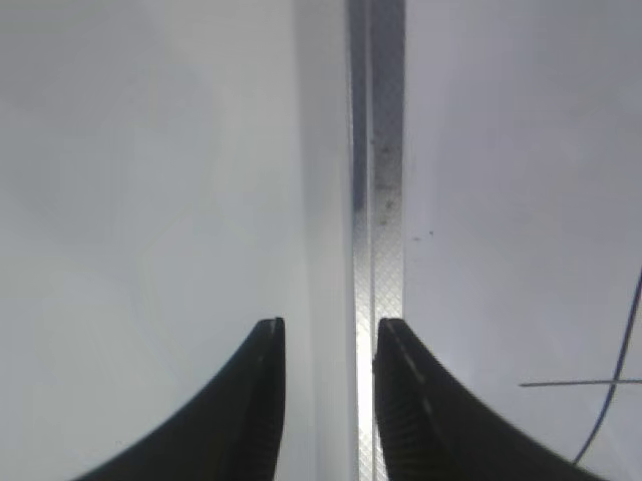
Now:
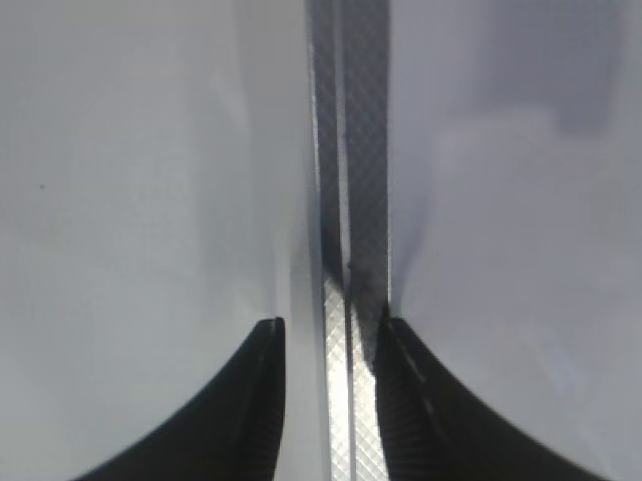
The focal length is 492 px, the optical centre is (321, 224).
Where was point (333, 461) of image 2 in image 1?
[356, 326]
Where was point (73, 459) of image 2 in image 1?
[145, 324]
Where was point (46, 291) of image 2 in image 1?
[131, 177]
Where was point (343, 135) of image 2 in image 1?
[371, 45]
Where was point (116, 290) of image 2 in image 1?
[187, 177]
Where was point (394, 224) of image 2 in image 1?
[410, 121]
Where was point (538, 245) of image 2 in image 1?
[526, 139]
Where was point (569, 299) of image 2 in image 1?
[551, 186]
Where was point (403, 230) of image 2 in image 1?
[417, 126]
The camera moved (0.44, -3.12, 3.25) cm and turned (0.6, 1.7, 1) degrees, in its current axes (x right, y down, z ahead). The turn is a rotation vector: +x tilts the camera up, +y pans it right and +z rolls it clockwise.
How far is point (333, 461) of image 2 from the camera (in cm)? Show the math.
Match in image 1: (356, 326)
Lens distortion: small
Without the rotation = (356, 326) rotated by (-0.6, -1.7, -1) degrees = (343, 331)
Parallax in y = 331 - 461 = -130 px
Pixels from centre = 331 - 224 = 107 px
Depth = (focal length * move down - pixels from centre * move ahead) / parallax = (492 * (-3.12) - 107 * 3.25) / (-130) = (-1535.04 - 347.75) / (-130) = -1882.79 / (-130) = 14.5 cm
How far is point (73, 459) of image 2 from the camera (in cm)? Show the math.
Match in image 1: (145, 324)
Lens distortion: small
Without the rotation = (145, 324) rotated by (-0.6, -1.7, -1) degrees = (130, 334)
Parallax in y = 334 - 459 = -125 px
Pixels from centre = 334 - 224 = 110 px
Depth = (focal length * move down - pixels from centre * move ahead) / parallax = (492 * (-3.12) - 110 * 3.25) / (-125) = (-1535.04 - 357.5) / (-125) = -1892.54 / (-125) = 15.1 cm
